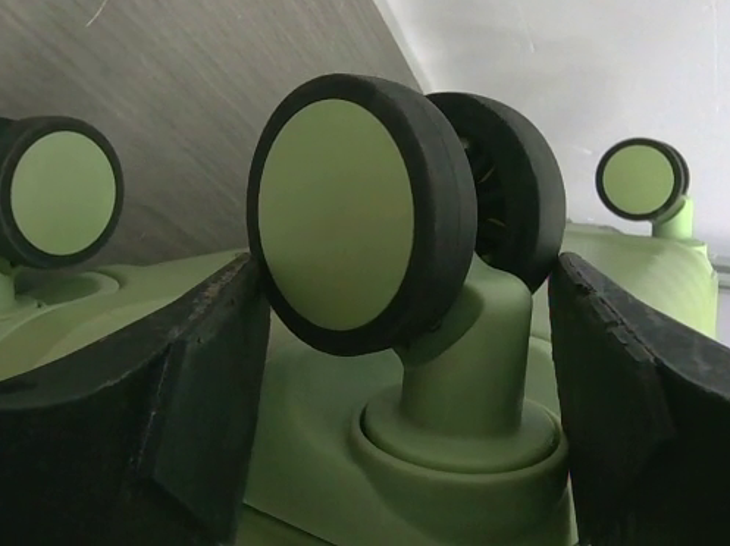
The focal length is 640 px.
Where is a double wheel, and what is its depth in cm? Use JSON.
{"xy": [25, 172], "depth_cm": 20.4}
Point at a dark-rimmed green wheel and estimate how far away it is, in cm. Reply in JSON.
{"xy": [363, 204], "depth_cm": 11.4}
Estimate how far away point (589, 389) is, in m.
0.108
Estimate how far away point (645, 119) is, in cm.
54.2
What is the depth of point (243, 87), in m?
0.366
